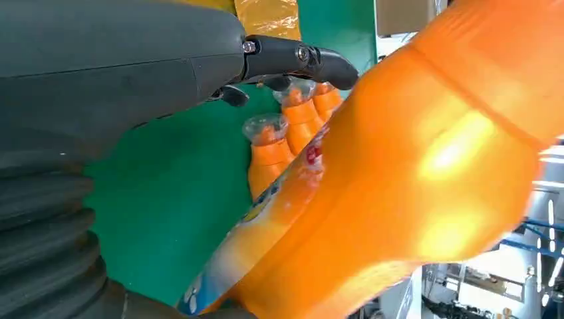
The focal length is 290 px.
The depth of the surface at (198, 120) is thirty-two centimetres.
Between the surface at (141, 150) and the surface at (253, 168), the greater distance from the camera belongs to the surface at (253, 168).
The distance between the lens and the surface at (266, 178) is thirty-seven centimetres.
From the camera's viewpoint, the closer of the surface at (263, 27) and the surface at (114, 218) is the surface at (114, 218).
